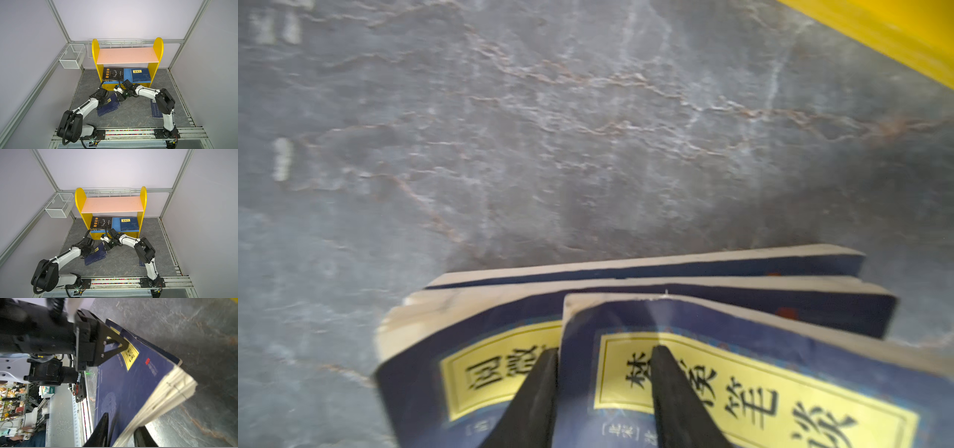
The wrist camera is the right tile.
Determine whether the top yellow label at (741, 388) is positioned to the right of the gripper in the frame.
yes
